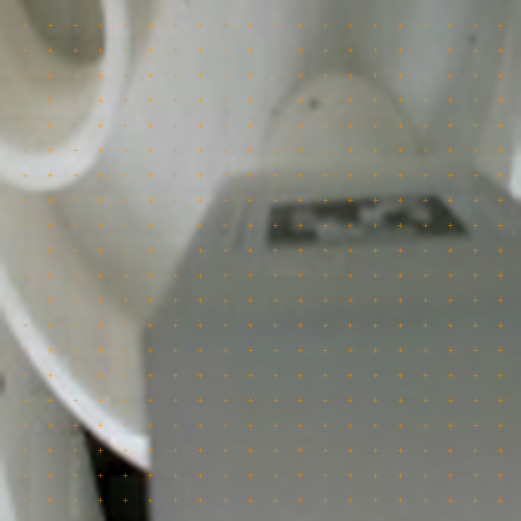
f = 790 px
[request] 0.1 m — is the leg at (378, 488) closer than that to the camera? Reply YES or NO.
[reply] YES
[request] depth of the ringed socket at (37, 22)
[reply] Roughly 0.153 m
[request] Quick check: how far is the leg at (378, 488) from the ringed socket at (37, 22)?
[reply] Roughly 0.110 m
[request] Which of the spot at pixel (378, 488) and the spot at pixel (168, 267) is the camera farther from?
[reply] The spot at pixel (168, 267)
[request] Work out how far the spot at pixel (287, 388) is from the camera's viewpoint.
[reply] Roughly 0.061 m
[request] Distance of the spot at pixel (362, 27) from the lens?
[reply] Roughly 0.144 m
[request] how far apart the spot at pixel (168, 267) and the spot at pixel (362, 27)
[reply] Roughly 0.048 m
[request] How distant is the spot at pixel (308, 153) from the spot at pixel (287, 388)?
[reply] Roughly 0.085 m
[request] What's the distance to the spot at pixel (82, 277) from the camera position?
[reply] Roughly 0.156 m
